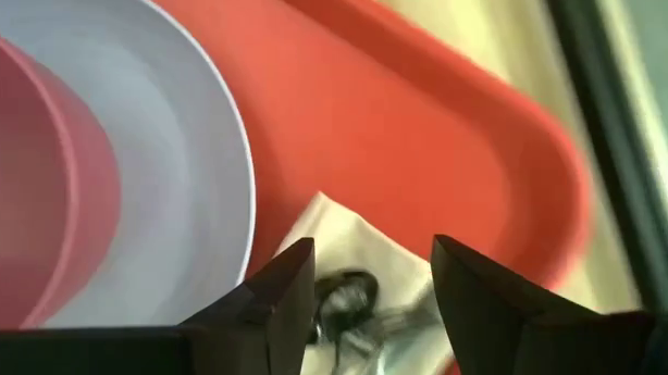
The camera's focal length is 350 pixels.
### Which is closer to the camera if you compare the surface at x=178, y=65 and the surface at x=453, y=260?
Options: the surface at x=178, y=65 | the surface at x=453, y=260
the surface at x=453, y=260

### Which is closer to the camera if you compare the surface at x=324, y=309 and the surface at x=78, y=179?
Options: the surface at x=78, y=179 | the surface at x=324, y=309
the surface at x=78, y=179

### camera to the surface at x=505, y=137 distance pls
Options: 0.130 metres | 0.495 metres | 0.203 metres | 0.317 metres
0.203 metres

### Checking: how far is the surface at x=138, y=209 from my camera right now?
Options: 0.112 metres | 0.209 metres
0.209 metres

### depth from camera for the surface at x=553, y=194
Options: 0.288 metres | 0.199 metres
0.199 metres

### What's the as-the-crow-flies distance from the surface at x=138, y=209 to the surface at x=78, y=179?
Options: 0.034 metres | 0.073 metres
0.073 metres

### Find the real distance, not the image one, between the surface at x=505, y=137 and the surface at x=178, y=65.
Options: 0.113 metres | 0.193 metres | 0.066 metres | 0.038 metres
0.193 metres

